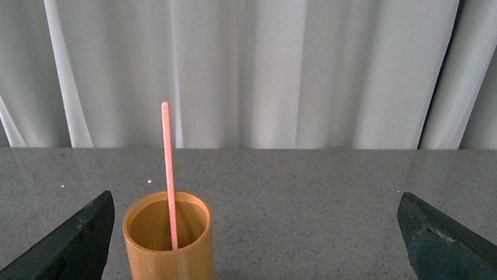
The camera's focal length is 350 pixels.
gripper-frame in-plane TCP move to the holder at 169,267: Left by 51 millimetres, then down by 180 millimetres
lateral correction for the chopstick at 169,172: Left
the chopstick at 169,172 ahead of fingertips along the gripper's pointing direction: 196 millimetres
